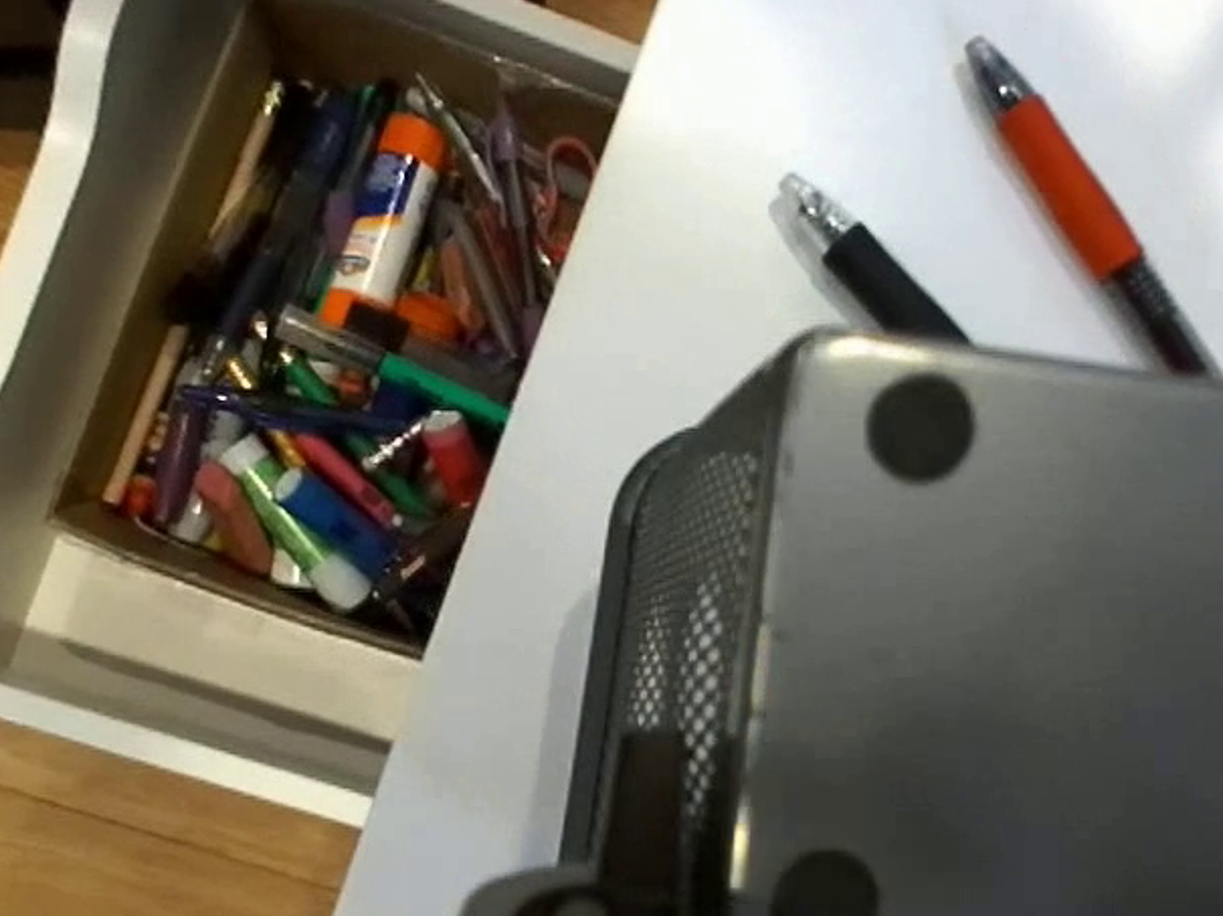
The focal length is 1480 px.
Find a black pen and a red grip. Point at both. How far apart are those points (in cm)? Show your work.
Black pen: pixel (864, 267), depth ≈ 29.2 cm
Red grip: pixel (1070, 191), depth ≈ 29.9 cm
Offset in the image plane ≈ 4.6 cm
Depth offset = 29.9 - 29.2 = 0.7 cm
Distance = √(offset in the image plane² + depth offset²) = √(4.6² + 0.7²) = 4.7 cm
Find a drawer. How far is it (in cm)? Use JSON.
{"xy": [11, 621], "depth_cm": 62.8}
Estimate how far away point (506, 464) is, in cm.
29.1
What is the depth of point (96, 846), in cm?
103.0
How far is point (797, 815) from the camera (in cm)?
13.5
